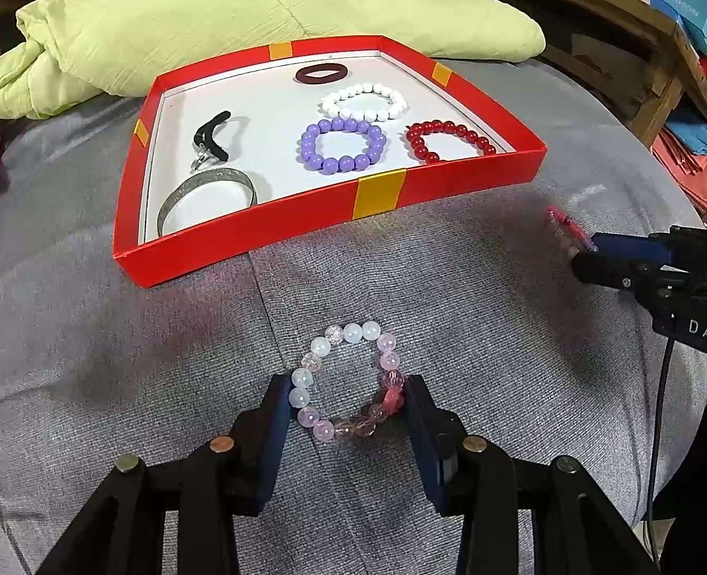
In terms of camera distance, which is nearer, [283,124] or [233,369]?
[233,369]

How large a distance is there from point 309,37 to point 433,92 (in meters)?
0.17

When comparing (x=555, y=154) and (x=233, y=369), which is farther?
(x=555, y=154)

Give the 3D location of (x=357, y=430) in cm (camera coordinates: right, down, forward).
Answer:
(0.2, 5.4, 11.4)

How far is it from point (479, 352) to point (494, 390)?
0.02 metres

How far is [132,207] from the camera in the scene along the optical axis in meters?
0.16

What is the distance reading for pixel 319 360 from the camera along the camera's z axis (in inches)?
5.00

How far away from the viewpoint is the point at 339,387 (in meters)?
0.12

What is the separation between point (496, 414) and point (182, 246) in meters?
0.16

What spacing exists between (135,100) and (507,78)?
49.2 centimetres

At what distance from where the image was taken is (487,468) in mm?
63

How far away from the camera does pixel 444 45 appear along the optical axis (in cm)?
33.1

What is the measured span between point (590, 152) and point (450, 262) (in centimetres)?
26.3

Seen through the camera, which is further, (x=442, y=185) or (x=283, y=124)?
(x=283, y=124)

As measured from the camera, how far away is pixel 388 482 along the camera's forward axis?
104mm

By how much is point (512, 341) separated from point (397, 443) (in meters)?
0.07

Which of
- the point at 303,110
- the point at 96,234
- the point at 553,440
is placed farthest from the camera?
the point at 303,110

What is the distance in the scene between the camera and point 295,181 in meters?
0.18

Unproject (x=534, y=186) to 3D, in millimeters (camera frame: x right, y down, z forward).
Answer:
(130, -74, 198)

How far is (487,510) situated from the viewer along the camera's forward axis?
0.164ft

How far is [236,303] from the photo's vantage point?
0.460 feet

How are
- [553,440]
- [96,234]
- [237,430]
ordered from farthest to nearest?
1. [96,234]
2. [553,440]
3. [237,430]

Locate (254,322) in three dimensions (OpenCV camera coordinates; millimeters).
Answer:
(-43, 15, 135)
